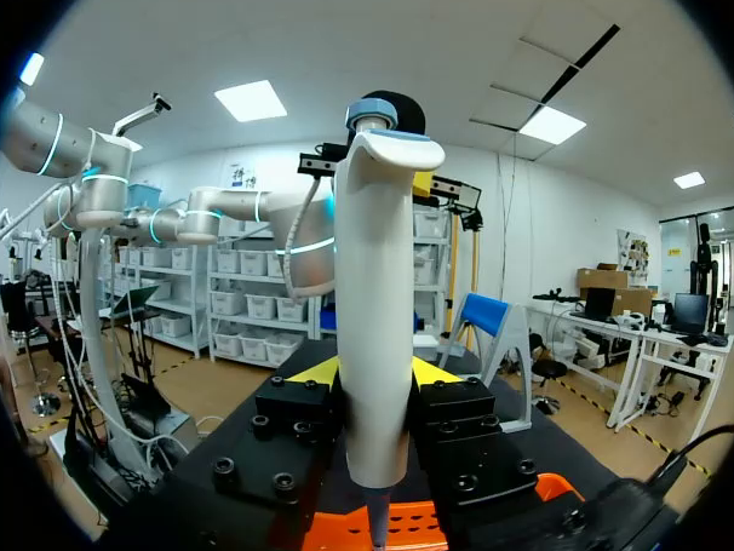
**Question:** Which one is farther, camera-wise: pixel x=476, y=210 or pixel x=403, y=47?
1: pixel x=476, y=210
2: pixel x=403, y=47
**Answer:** 1

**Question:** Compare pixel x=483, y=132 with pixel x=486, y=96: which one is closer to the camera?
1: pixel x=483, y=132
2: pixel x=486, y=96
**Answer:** 2

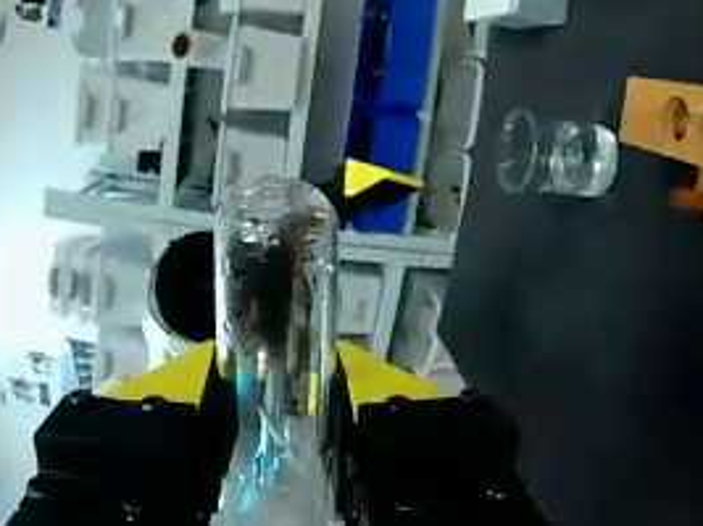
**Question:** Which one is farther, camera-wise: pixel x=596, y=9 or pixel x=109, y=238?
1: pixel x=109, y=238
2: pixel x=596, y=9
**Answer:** 1

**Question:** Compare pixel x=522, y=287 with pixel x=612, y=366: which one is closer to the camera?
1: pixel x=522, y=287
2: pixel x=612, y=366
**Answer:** 2

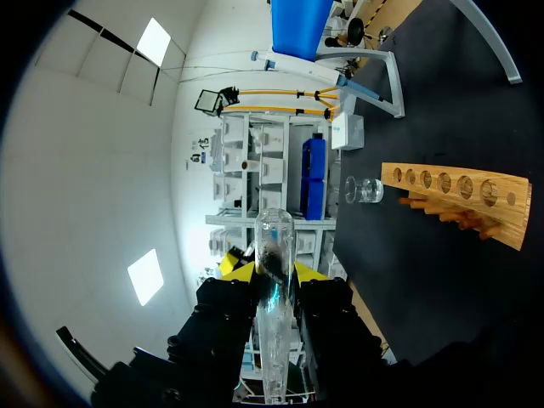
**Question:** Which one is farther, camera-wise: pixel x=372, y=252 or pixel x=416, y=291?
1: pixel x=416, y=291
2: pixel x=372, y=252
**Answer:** 2

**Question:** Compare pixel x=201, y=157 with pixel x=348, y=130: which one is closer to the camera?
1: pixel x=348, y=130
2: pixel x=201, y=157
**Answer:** 1

